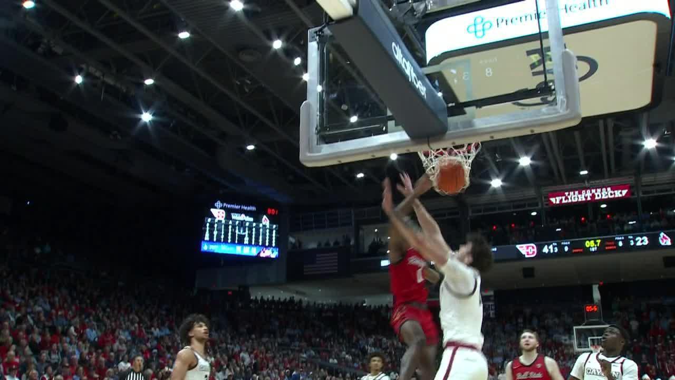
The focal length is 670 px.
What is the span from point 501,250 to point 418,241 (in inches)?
833

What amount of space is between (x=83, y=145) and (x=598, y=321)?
696 inches

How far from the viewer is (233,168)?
2442cm

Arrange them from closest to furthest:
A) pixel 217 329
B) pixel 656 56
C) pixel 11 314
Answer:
pixel 656 56 → pixel 11 314 → pixel 217 329

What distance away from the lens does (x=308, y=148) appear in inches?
222

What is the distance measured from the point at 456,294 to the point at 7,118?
66.4 feet

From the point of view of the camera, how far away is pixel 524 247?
23.9 m

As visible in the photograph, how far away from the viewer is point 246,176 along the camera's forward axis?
25203 mm

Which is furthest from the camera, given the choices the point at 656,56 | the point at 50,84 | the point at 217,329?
the point at 217,329

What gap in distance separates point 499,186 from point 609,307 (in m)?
7.60

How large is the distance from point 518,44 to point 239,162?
1937cm

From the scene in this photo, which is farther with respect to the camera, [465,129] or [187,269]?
[187,269]

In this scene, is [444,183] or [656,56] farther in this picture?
[656,56]

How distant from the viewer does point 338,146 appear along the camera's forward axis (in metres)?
5.60

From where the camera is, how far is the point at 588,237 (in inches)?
926

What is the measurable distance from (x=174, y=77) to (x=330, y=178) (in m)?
10.1

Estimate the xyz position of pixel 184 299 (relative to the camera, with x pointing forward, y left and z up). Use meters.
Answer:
(25.75, 5.91, -4.22)

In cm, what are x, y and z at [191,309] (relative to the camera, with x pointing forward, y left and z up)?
(2530, 555, -453)

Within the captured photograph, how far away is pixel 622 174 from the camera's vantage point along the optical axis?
26.1 metres

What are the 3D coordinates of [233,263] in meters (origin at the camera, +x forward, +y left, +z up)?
(28.73, 4.49, -3.17)

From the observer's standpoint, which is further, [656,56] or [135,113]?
[135,113]

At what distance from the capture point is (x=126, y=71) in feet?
62.3

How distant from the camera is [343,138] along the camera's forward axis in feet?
18.6
